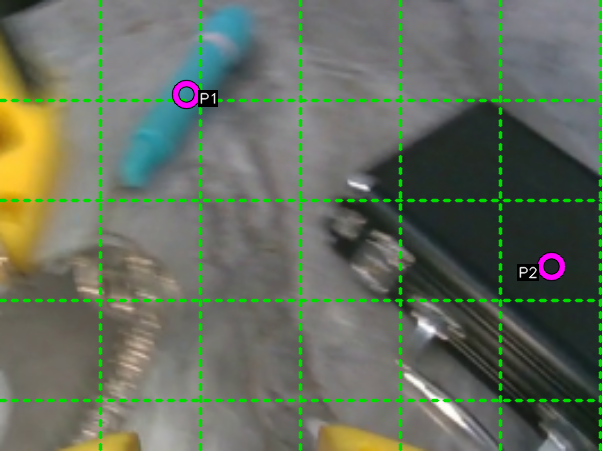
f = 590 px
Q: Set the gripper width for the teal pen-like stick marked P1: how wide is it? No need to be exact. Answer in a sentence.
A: The span of the teal pen-like stick marked P1 from edge to edge is 4 cm.
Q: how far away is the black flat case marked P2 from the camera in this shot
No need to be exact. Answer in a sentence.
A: From the viewpoint of this photo, the black flat case marked P2 is 37 cm away.
